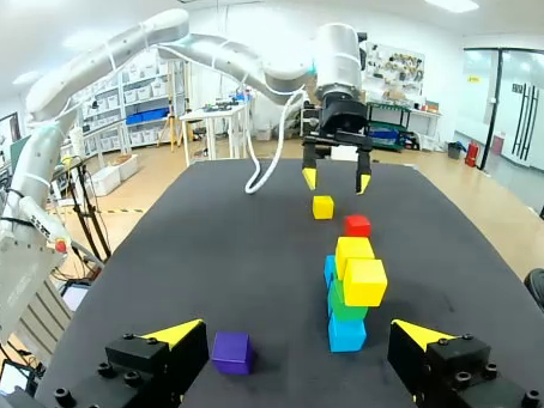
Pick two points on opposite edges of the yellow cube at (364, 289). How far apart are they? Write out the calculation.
Physical size ≈ 3.8 cm
Edge pixels: (364, 305), (366, 260)
Size in the image = √((366 - 364)² + (305 - 260)²) = 45 px
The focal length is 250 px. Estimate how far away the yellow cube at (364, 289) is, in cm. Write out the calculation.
Depth = focal length · physical size / size in the image = 250 · 3.8 / 45 = 21.1 cm
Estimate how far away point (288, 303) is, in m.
0.28
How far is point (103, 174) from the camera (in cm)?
221.0
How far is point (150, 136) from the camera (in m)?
3.69
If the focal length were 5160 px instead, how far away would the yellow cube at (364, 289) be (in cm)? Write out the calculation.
Depth = focal length · physical size / size in the image = 5160 · 3.8 / 45 = 435.7 cm
